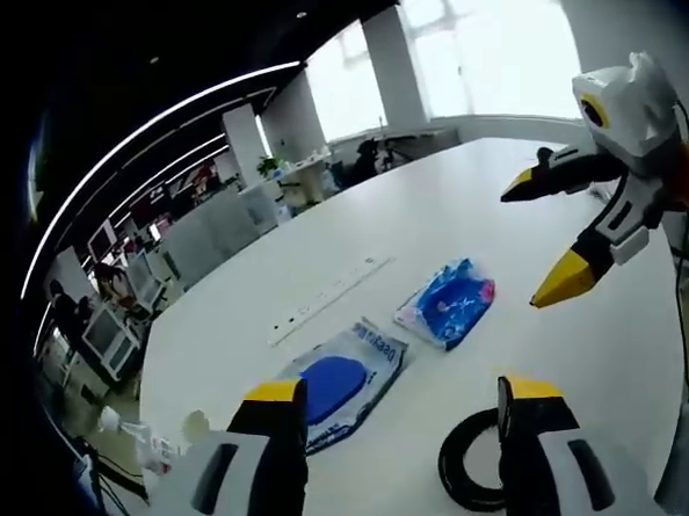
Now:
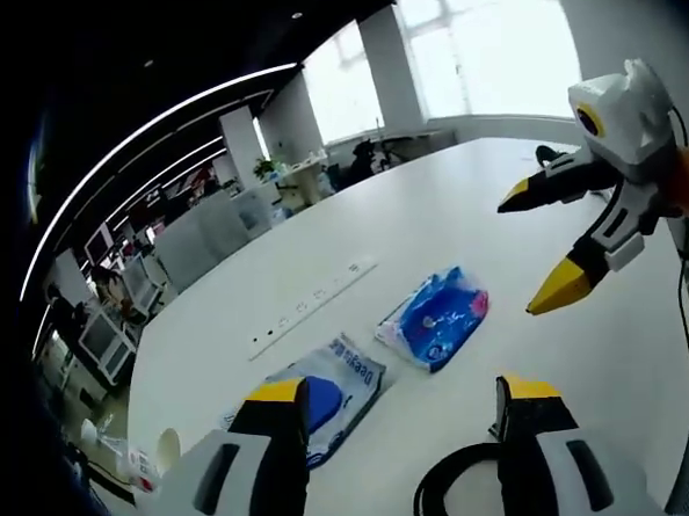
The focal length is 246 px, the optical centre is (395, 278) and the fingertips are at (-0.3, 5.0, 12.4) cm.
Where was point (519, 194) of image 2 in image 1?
[522, 183]
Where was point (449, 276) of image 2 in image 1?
[460, 267]
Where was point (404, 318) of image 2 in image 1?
[421, 303]
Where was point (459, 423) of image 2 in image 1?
[473, 395]
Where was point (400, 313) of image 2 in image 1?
[417, 299]
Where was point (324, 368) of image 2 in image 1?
[348, 349]
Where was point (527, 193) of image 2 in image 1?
[530, 182]
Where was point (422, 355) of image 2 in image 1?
[440, 334]
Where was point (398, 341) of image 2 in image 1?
[418, 322]
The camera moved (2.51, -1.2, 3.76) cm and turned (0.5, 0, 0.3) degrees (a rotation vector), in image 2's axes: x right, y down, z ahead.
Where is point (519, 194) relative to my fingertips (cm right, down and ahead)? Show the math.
Match in image 1: (522, 183)
Lens distortion: too large to triangulate
Depth by eye ≈ 21.3 cm
Right of the camera ≈ 12.4 cm
Down from the camera ≈ -8.4 cm
Offset = (right, down, depth) - fingertips = (12.4, -8.4, 21.3) - (-0.3, 5.0, 12.4) = (12.7, -13.4, 8.9) cm
Between the fingers? no
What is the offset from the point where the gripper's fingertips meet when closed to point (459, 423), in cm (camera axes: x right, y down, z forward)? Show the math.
Match in image 1: (473, 395)
Lens distortion: too large to triangulate
Depth by eye ≈ 20.4 cm
Right of the camera ≈ 6.3 cm
Down from the camera ≈ 14.2 cm
Offset = (right, down, depth) - fingertips = (6.3, 14.2, 20.4) - (-0.3, 5.0, 12.4) = (6.6, 9.2, 8.0) cm
Between the fingers? no
